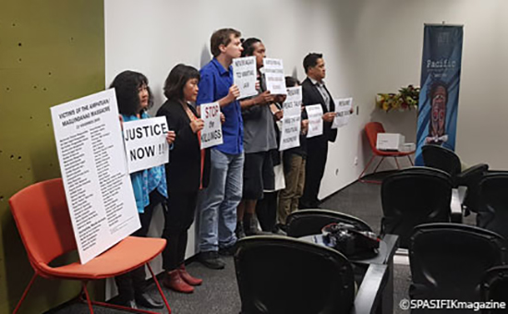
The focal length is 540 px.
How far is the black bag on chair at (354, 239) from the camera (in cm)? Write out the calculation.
Edges: (321, 231), (378, 251)
Physical span ~ 28.4 cm
Apparent span = sqrt((378 - 321)**2 + (251 - 231)**2) = 60 px
Distance = focal length * physical span / apparent span = 540 * 28.4 / 60 = 255.6 cm
